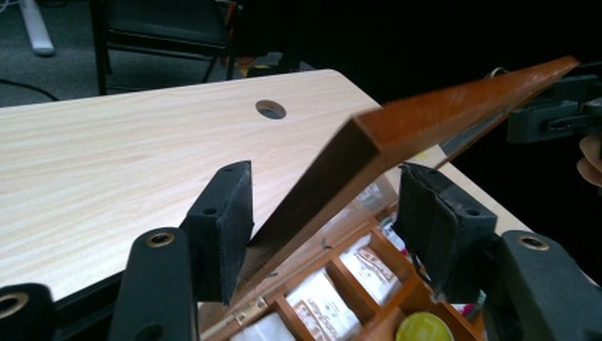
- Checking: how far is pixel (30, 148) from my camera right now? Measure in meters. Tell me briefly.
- Pixel (30, 148) is at a depth of 0.30 m.
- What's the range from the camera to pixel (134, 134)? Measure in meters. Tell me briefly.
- The camera sees pixel (134, 134) at a depth of 0.35 m.
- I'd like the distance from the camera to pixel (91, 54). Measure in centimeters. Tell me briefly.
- Pixel (91, 54) sits 138 cm from the camera.
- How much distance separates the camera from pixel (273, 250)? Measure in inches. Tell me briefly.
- The camera is separated from pixel (273, 250) by 3 in.
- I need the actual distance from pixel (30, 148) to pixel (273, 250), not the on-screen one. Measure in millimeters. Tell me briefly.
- The 3D distance between pixel (30, 148) and pixel (273, 250) comes to 335 mm.
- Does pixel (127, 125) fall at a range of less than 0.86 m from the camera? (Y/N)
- Y
